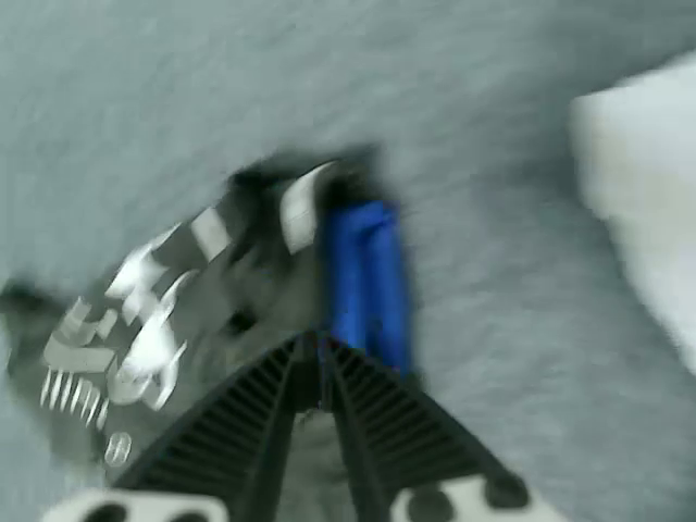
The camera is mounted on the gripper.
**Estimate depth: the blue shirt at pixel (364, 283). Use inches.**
9.2 inches.

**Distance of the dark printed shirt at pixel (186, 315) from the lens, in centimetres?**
22.3 centimetres.

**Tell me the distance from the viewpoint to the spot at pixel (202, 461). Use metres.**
0.085 metres.

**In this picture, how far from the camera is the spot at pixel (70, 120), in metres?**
0.343 metres.

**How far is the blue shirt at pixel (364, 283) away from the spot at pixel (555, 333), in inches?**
3.7 inches.

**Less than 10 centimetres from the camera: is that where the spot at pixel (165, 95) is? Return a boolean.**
False

